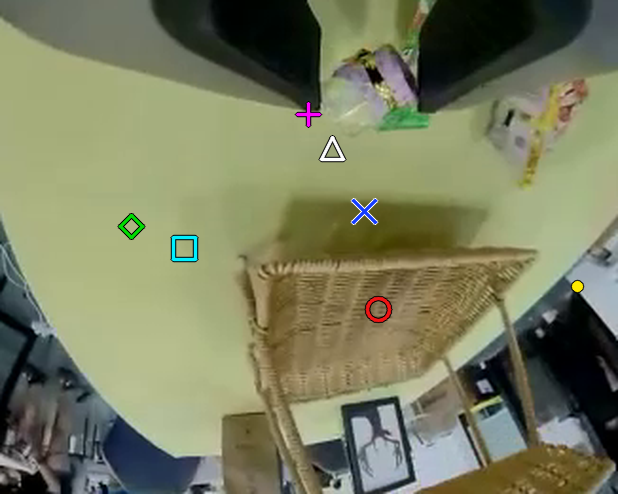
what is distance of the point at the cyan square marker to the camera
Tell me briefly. 22.3 cm.
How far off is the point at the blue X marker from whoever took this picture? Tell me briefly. About 22.3 cm.
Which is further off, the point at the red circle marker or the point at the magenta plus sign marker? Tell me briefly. The point at the red circle marker, by depth.
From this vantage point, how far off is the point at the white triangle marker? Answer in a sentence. Its depth is about 18.3 cm.
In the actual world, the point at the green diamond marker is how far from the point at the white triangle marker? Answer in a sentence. It's about 15.4 cm.
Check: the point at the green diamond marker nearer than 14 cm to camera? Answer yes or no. No
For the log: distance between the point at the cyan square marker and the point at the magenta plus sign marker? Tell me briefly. Best guess: 13.8 cm.
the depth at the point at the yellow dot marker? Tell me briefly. Maybe 190.3 cm.
